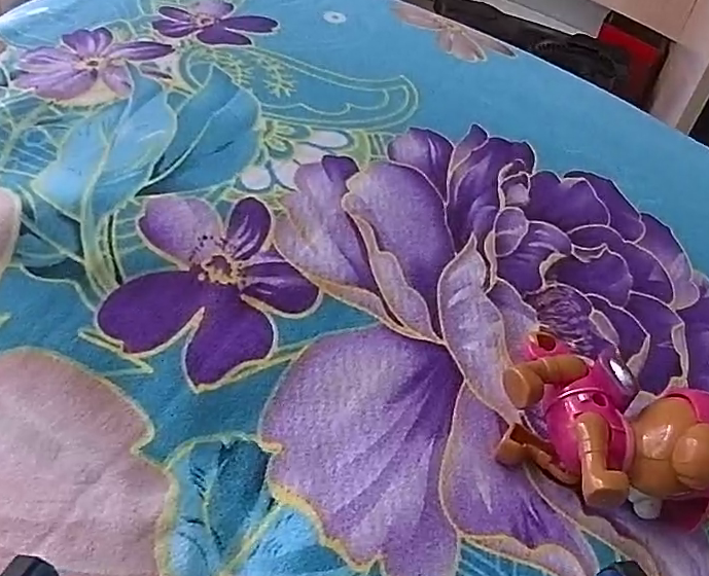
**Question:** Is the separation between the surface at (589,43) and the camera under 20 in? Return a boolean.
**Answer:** false

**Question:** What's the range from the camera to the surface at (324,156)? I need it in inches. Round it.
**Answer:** 10 in

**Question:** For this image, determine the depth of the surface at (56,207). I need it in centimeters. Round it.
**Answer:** 19 cm

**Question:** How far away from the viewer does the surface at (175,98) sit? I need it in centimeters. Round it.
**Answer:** 27 cm

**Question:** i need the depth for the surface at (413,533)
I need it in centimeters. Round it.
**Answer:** 15 cm

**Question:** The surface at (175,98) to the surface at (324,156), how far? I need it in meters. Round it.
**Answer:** 0.08 m

